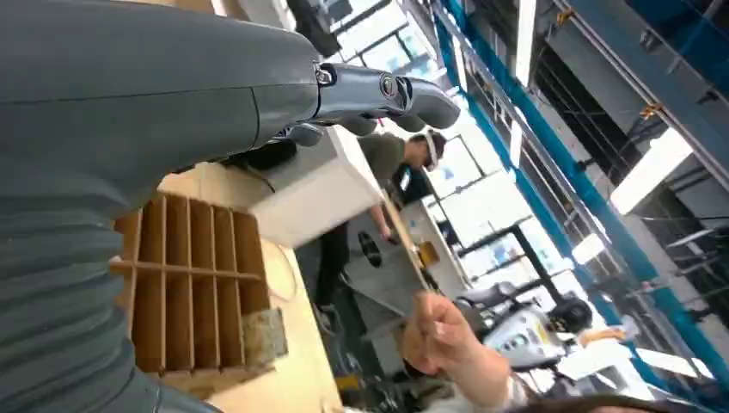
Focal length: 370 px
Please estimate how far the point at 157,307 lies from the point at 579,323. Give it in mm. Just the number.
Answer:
2228
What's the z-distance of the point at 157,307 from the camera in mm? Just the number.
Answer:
335
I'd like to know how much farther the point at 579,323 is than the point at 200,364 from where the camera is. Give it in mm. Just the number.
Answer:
1677
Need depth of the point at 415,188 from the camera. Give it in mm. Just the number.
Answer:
3393
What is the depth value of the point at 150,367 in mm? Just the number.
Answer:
307
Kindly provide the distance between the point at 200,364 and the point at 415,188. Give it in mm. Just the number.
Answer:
3132
